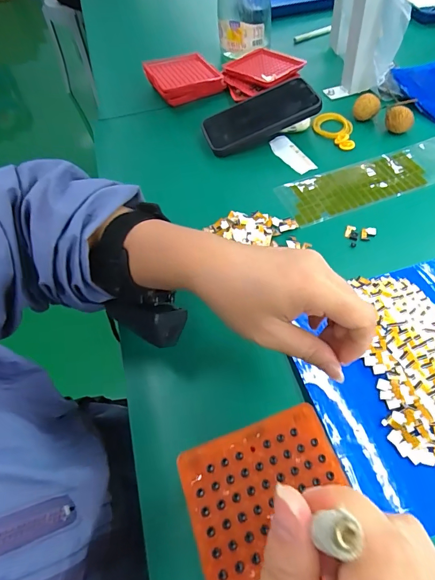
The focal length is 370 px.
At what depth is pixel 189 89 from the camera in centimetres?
53.5

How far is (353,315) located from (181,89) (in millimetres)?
475

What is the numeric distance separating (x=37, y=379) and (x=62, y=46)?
5.661ft

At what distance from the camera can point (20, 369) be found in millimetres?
292

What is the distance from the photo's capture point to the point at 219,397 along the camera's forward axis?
32.3 cm

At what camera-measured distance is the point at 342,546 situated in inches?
4.09

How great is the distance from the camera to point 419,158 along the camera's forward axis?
18.01 inches

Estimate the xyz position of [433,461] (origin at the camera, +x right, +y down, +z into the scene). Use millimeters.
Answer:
(155, 122, 268)

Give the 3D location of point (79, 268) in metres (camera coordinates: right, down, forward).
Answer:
(-0.099, -0.016, 0.275)

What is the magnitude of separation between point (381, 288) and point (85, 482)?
29.0cm

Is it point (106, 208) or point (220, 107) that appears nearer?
point (106, 208)

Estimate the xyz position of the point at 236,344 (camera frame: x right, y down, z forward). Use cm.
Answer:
(1.7, 4.6, 32.5)

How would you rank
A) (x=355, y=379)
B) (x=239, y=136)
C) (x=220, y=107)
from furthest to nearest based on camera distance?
(x=220, y=107)
(x=239, y=136)
(x=355, y=379)

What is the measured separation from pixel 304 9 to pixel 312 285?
834mm

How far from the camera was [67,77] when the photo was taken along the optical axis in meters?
1.75

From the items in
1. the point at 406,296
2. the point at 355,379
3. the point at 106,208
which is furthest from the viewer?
the point at 406,296

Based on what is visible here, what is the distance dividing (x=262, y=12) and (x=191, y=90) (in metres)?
0.31

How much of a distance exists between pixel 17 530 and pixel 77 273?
0.15m

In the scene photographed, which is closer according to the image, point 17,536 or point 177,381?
point 17,536

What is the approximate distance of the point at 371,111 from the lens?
490 millimetres

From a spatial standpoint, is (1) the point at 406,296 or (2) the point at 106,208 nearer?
(2) the point at 106,208

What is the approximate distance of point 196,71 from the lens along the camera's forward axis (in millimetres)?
565

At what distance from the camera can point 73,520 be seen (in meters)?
0.24
